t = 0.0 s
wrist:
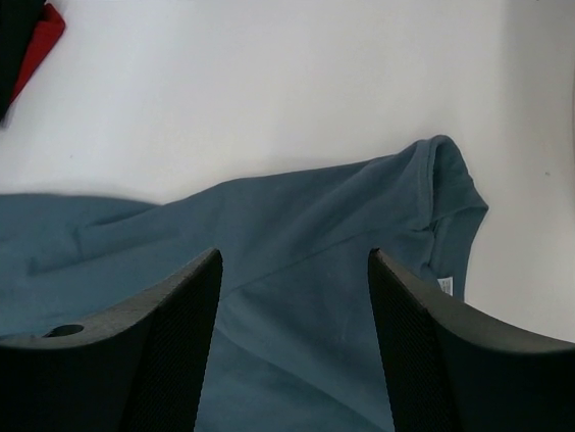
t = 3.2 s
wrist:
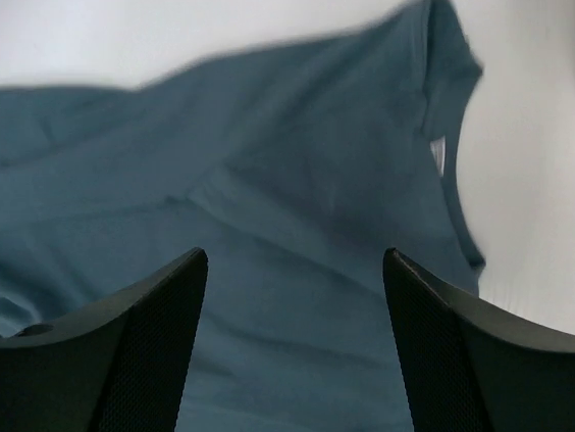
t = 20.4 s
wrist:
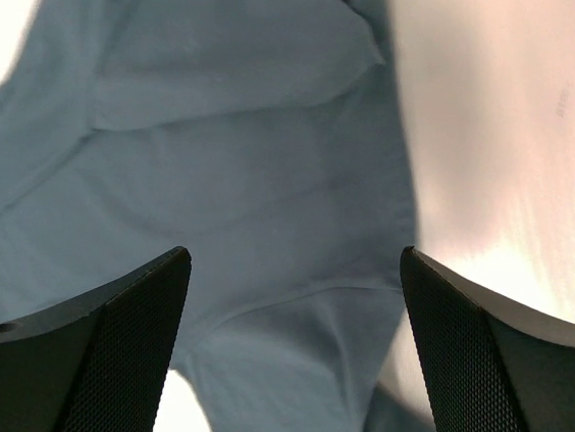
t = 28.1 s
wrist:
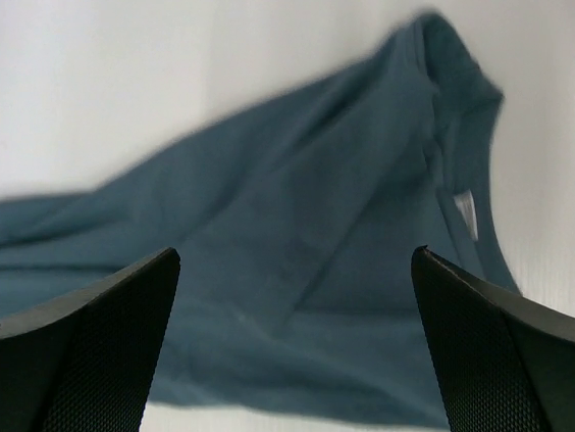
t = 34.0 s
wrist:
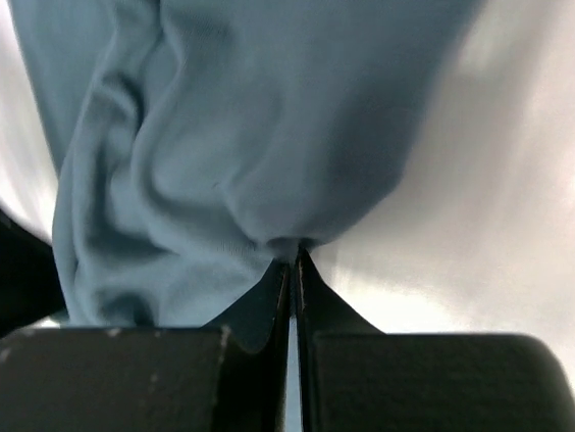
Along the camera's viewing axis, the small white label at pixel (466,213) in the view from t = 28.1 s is 252 millimeters out.
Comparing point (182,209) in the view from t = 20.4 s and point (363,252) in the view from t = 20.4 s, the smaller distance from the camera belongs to point (363,252) in the view from t = 20.4 s.
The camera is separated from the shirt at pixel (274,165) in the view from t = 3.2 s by 332 millimeters.
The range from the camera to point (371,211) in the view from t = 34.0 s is 135 millimeters.
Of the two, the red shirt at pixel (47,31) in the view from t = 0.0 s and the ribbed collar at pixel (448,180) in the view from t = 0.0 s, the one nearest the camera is the ribbed collar.
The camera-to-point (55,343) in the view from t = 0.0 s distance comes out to 63 millimeters.
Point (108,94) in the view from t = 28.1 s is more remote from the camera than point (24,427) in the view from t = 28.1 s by 279 millimeters.
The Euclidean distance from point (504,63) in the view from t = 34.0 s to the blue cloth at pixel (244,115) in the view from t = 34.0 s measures 83 millimeters.
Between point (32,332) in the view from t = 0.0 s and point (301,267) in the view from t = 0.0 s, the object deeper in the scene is point (32,332) in the view from t = 0.0 s.
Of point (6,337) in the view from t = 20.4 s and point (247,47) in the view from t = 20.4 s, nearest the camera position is point (6,337) in the view from t = 20.4 s.
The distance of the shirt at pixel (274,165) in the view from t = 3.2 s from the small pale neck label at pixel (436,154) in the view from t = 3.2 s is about 129 millimeters.
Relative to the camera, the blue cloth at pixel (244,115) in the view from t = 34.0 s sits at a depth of 142 millimeters.
